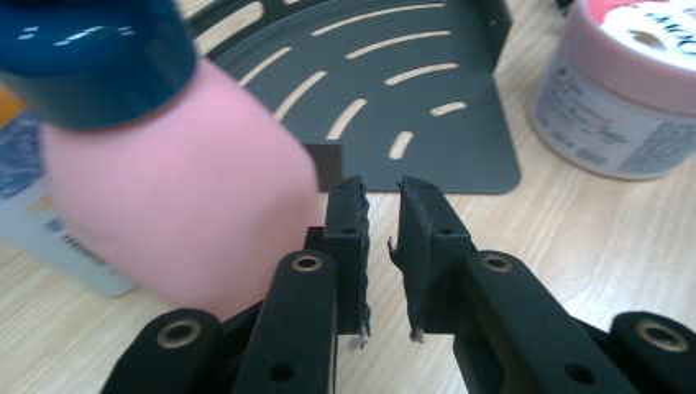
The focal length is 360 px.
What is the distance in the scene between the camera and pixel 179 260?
0.109 m

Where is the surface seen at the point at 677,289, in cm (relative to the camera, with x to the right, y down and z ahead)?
(15.4, 4.3, 16.5)

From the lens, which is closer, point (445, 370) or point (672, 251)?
point (445, 370)

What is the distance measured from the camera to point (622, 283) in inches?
6.59

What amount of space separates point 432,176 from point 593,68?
0.299ft

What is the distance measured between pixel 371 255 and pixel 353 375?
0.055m

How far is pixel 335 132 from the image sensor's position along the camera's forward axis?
222mm

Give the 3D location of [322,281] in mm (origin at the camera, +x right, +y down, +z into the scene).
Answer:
(-5, 16, 66)

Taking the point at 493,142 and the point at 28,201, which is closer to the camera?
the point at 28,201

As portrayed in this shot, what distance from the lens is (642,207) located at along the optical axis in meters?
0.190

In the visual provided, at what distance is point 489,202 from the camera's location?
0.193m

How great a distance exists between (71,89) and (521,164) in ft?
0.681

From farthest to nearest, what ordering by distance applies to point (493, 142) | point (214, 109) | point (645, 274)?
point (493, 142), point (645, 274), point (214, 109)

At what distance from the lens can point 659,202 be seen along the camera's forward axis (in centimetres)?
19.2

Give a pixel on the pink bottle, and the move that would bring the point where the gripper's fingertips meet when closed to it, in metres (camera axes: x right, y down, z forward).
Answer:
(163, 179), offset (-0.061, -0.012, -0.015)

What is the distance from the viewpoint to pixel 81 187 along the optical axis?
0.319 ft

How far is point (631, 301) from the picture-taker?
0.163 m

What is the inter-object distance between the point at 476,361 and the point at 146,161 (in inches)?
3.67
